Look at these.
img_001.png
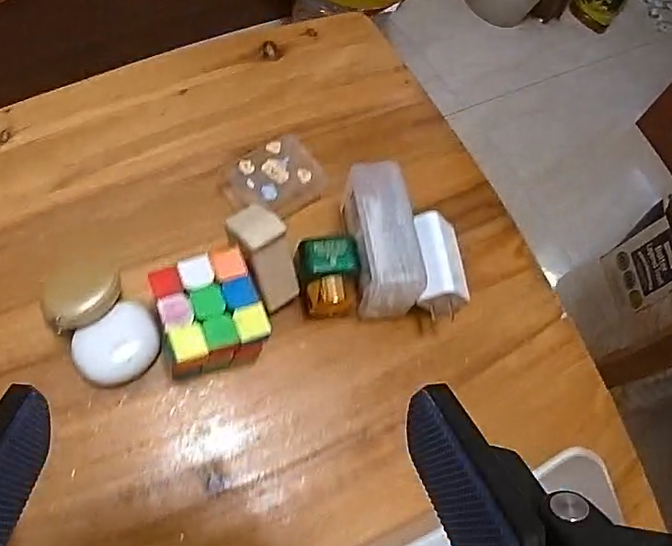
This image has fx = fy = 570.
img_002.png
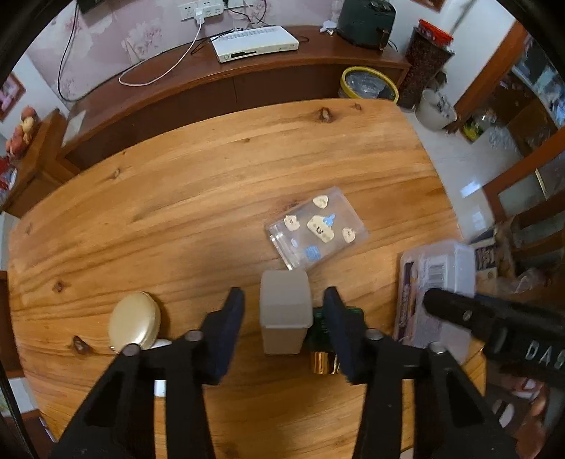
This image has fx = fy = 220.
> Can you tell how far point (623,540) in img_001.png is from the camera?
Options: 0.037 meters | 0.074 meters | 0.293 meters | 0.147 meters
0.074 meters
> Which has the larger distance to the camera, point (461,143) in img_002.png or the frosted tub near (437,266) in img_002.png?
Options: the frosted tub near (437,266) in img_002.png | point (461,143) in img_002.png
point (461,143) in img_002.png
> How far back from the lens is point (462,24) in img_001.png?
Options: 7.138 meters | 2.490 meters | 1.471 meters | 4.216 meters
1.471 meters
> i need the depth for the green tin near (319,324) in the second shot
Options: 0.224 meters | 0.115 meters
0.115 meters
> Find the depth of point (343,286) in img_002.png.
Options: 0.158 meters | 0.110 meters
0.158 meters
